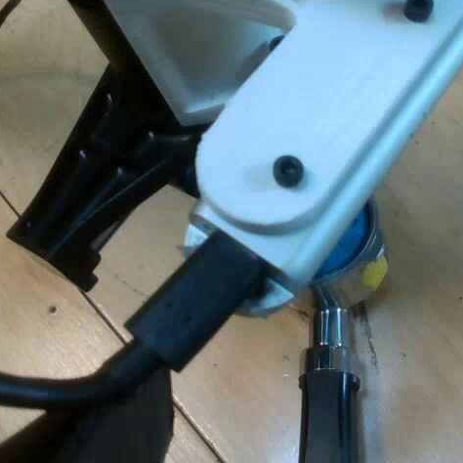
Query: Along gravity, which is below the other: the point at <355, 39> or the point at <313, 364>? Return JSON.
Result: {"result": "point at <313, 364>"}
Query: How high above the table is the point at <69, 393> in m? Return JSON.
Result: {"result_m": 0.183}
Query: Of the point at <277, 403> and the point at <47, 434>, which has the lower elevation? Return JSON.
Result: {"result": "point at <277, 403>"}
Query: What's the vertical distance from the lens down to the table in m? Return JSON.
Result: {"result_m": 0.262}
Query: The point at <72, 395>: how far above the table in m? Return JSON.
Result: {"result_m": 0.183}
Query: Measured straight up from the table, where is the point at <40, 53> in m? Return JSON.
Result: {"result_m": 0.000}
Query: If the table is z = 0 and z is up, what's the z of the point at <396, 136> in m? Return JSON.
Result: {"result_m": 0.162}
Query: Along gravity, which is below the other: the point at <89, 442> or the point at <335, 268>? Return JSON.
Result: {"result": "point at <335, 268>"}
